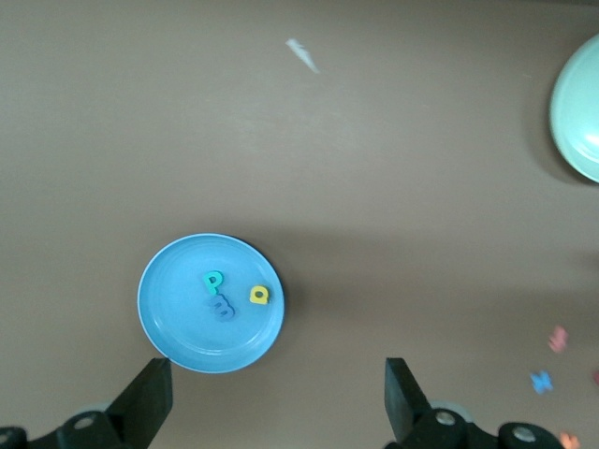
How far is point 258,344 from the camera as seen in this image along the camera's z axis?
50.6 centimetres

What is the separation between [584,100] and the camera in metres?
0.475

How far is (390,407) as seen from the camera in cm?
14.1

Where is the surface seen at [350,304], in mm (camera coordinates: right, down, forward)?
(69, 108, 518)

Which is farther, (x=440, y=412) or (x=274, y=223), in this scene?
(x=274, y=223)

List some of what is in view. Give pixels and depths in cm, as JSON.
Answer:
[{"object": "blue plate", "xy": [168, 318], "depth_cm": 50.8}, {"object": "small pale scrap", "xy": [303, 52], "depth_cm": 46.9}]

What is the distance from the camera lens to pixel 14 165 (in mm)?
484

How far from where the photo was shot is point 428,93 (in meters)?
0.478

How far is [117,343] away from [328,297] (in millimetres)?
312

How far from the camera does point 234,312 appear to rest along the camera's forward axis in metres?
0.510

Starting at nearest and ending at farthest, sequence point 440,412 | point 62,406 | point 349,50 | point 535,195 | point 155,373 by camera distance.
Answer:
point 440,412, point 155,373, point 349,50, point 535,195, point 62,406

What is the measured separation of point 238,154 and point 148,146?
0.120 m

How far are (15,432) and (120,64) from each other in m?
0.484

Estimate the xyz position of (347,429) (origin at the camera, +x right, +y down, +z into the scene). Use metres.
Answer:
(0.068, 0.304, 0.545)

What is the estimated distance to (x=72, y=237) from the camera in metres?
0.498

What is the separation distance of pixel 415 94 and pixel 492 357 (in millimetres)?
395

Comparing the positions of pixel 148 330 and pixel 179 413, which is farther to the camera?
pixel 179 413

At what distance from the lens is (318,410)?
54.0cm
